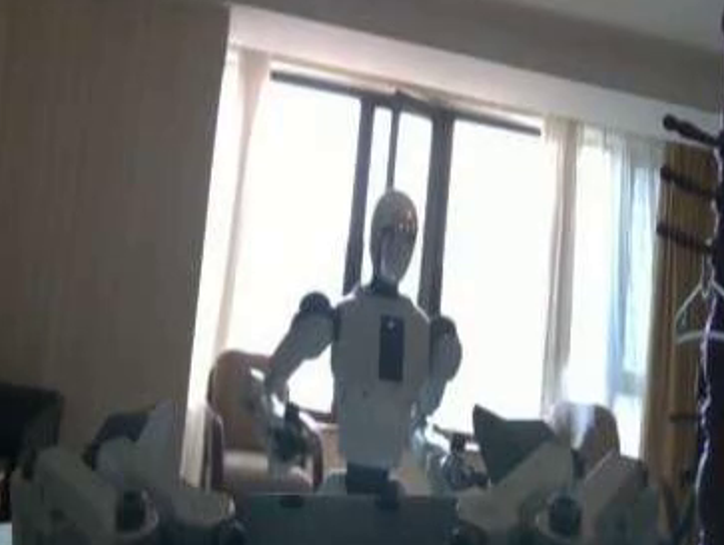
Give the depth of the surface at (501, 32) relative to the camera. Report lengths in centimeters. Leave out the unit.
373.9
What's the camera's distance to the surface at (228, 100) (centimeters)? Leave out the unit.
444.2
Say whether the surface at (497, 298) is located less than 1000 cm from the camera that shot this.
yes
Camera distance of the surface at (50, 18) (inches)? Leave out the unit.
127.3
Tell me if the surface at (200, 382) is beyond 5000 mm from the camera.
no
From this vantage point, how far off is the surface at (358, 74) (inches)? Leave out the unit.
189.6
